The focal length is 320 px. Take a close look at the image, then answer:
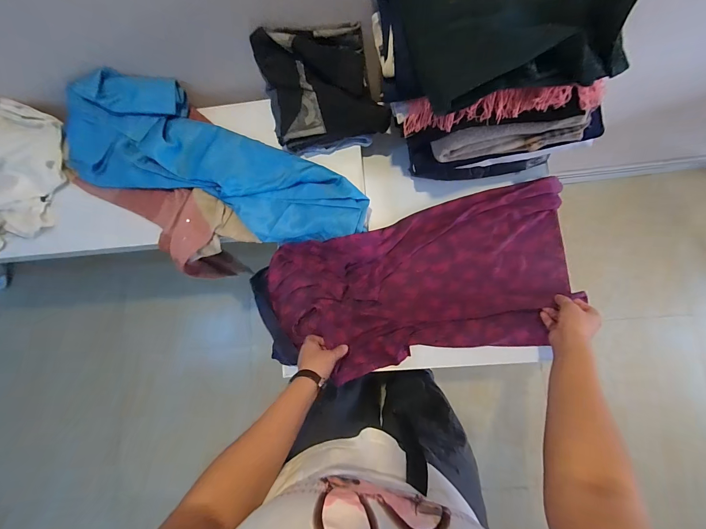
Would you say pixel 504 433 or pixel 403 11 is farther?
pixel 504 433

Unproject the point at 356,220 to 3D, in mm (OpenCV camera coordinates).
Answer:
(7, -90, 650)

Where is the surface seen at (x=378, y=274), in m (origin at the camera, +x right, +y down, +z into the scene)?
(0.055, 0.021, 0.673)

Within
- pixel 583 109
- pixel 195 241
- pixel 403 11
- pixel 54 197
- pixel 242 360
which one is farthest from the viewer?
pixel 242 360

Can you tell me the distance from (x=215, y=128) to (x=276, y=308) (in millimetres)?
421

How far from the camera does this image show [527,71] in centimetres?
37.5

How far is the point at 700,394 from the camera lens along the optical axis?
1324 millimetres

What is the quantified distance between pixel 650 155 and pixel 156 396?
2.69m

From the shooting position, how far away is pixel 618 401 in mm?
1240

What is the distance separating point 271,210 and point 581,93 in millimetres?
559

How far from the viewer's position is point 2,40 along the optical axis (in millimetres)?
869

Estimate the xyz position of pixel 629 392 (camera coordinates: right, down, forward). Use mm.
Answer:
(1173, 543, 1348)

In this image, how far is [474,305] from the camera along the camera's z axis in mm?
640

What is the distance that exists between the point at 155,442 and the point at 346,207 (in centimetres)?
170.9

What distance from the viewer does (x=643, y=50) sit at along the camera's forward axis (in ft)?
4.42

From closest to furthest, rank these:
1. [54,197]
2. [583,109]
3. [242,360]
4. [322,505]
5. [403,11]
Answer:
1. [322,505]
2. [403,11]
3. [583,109]
4. [54,197]
5. [242,360]

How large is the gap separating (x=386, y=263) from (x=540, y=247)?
32.1 centimetres

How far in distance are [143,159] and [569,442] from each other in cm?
87.4

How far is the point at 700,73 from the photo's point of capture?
1234 millimetres

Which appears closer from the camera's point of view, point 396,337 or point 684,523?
point 396,337

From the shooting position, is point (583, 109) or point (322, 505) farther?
point (583, 109)

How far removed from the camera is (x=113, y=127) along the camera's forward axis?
0.68m

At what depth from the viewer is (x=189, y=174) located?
66.6 cm
